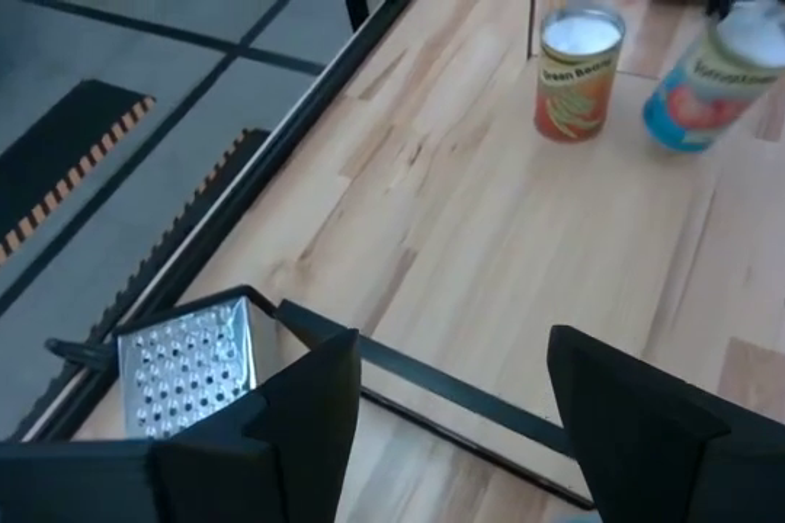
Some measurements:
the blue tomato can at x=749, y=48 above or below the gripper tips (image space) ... above
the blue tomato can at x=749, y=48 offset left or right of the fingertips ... 22 centimetres to the right
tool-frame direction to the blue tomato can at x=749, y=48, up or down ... up
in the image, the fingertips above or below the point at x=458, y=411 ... above
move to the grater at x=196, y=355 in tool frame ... 18 centimetres to the left, then 14 centimetres down, then 24 centimetres forward
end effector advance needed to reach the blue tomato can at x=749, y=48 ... 25 centimetres
